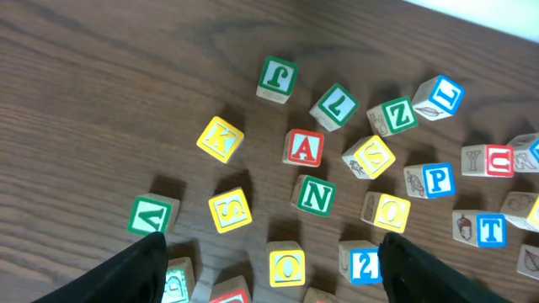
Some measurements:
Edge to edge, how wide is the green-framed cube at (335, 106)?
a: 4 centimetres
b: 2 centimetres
a
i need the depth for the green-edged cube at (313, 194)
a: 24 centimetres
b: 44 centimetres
a
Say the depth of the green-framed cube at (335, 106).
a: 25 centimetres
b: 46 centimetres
a
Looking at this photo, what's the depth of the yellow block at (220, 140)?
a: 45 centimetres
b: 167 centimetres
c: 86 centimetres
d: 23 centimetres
d
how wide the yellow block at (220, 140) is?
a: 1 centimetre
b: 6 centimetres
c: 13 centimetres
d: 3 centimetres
d
